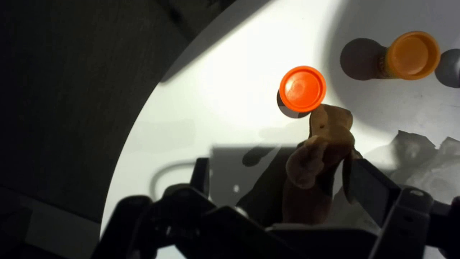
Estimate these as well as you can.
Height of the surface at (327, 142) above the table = 0.06 m
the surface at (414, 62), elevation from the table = 0.05 m
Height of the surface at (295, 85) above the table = 0.05 m
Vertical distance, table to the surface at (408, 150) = 0.00 m
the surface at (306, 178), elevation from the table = 0.09 m
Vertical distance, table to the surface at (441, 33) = 0.00 m
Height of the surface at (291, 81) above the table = 0.05 m
